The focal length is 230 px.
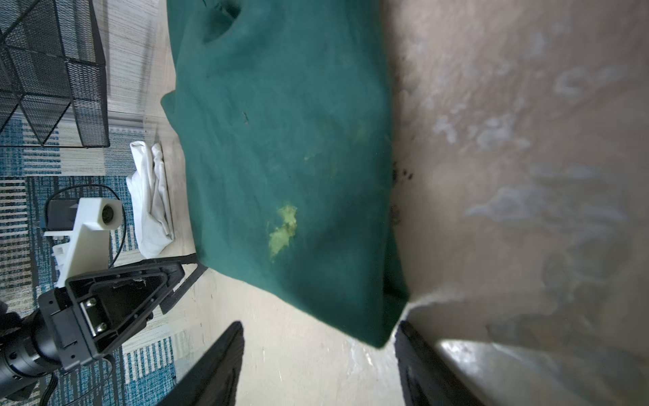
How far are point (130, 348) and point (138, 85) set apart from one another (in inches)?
26.12

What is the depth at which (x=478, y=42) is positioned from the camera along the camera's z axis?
0.069m

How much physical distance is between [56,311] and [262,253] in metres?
0.203

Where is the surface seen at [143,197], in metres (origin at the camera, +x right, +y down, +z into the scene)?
(-0.366, -0.006, 0.471)

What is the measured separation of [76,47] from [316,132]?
65.0cm

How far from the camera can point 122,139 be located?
708mm

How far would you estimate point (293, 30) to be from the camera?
9.0 centimetres

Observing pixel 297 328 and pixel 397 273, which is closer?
pixel 397 273

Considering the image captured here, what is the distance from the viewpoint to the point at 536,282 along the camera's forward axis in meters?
0.064

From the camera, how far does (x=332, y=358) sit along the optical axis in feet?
0.433

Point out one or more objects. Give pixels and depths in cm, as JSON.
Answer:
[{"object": "green t-shirt", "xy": [287, 140], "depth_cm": 10.5}]

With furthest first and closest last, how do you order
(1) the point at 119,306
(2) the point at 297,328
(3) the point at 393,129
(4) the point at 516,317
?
(1) the point at 119,306 > (2) the point at 297,328 > (3) the point at 393,129 > (4) the point at 516,317

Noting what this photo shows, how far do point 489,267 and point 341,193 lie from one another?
0.177 ft

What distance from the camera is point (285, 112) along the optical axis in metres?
0.103

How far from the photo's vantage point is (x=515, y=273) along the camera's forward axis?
67 millimetres

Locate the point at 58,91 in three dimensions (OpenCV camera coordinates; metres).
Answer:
(-0.611, -0.239, 0.530)

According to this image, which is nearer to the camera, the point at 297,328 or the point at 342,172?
the point at 342,172

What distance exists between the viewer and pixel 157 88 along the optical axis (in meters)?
0.465
